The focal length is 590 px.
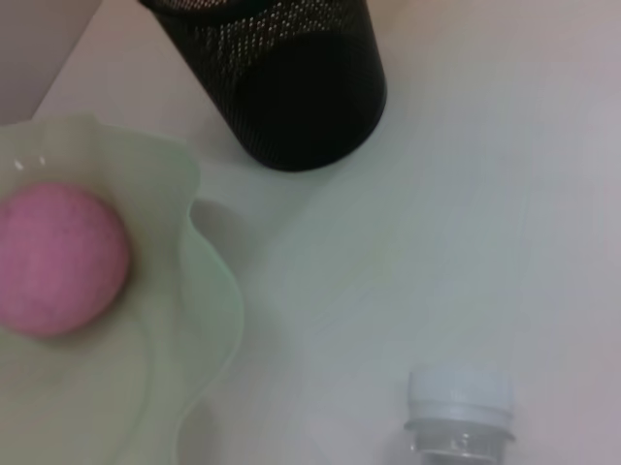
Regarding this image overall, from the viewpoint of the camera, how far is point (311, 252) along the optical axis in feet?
0.848

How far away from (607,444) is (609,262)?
0.065 meters

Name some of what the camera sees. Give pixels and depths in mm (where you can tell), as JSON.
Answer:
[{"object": "pen holder", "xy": [280, 87], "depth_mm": 226}, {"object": "bottle cap", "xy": [458, 407]}]

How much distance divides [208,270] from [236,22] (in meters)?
0.087

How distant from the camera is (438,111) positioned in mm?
270

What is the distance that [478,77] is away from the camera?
27.2cm

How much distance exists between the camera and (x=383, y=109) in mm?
279

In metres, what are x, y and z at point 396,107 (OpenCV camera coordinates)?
(0.043, -0.060, 0.278)

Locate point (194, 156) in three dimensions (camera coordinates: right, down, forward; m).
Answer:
(-0.056, -0.040, 0.301)

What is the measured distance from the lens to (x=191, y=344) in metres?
0.255

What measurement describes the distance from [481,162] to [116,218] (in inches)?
6.26

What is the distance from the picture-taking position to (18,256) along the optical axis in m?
0.229

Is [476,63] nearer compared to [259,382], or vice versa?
[259,382]

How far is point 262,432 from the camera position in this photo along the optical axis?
23.1 cm

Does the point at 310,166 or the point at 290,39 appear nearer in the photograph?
the point at 290,39

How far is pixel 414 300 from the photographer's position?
236mm

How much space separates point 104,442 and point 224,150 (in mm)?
144

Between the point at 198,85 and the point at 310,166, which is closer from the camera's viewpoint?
the point at 310,166
